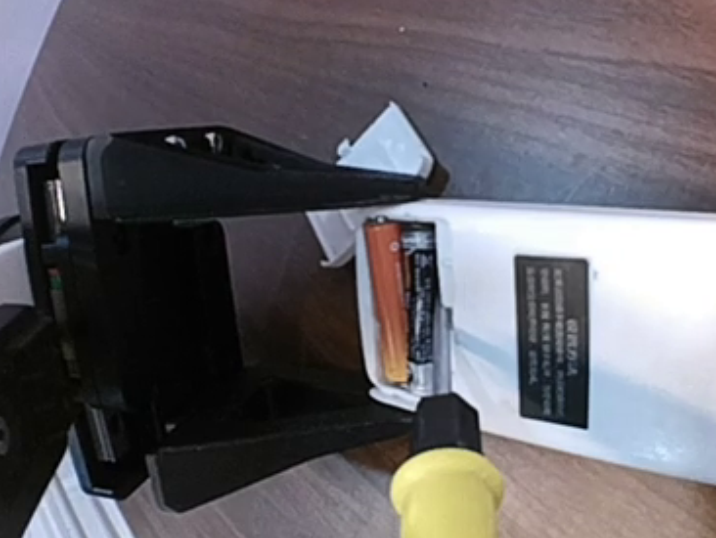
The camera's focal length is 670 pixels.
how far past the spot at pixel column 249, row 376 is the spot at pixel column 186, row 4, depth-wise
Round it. Approx. 13 cm
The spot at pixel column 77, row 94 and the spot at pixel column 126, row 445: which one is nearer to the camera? The spot at pixel column 126, row 445
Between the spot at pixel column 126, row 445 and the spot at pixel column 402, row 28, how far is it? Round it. Approx. 16 cm
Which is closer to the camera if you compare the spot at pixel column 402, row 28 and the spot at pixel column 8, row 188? The spot at pixel column 402, row 28
